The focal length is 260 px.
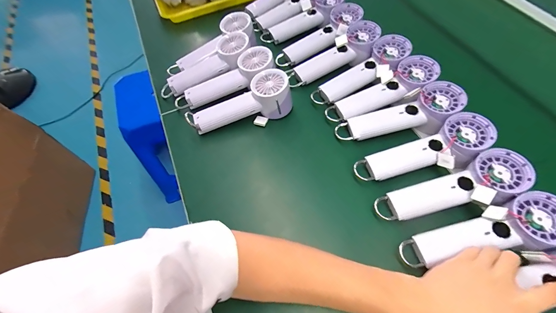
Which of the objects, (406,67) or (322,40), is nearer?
(406,67)

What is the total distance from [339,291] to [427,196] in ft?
0.629

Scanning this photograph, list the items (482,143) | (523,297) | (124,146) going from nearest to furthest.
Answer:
(523,297) → (482,143) → (124,146)

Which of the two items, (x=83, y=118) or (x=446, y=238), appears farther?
(x=83, y=118)

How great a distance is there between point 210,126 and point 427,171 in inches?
13.84

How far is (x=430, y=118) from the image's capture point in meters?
0.407

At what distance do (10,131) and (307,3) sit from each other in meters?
0.949

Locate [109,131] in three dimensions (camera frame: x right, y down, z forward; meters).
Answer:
(-0.841, -0.123, 1.288)

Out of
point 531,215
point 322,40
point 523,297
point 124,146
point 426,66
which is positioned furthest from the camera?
point 124,146

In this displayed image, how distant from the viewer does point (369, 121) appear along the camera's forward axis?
1.395ft

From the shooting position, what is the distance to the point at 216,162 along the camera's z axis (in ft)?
1.476

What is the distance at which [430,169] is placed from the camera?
0.387m

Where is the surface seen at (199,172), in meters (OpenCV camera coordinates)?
(-0.135, 0.027, 0.443)

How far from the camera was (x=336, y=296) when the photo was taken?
0.831ft

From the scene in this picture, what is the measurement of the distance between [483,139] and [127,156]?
1.394 metres

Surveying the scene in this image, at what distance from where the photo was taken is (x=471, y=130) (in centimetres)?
37.6

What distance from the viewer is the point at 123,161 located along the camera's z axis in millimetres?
1276

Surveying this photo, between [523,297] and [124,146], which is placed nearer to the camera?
[523,297]

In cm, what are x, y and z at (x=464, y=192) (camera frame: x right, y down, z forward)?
(24.8, 4.8, 34.4)

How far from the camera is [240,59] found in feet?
1.543

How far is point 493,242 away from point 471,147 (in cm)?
12.8

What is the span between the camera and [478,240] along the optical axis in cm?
31.6

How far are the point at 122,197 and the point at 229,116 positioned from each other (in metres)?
1.050
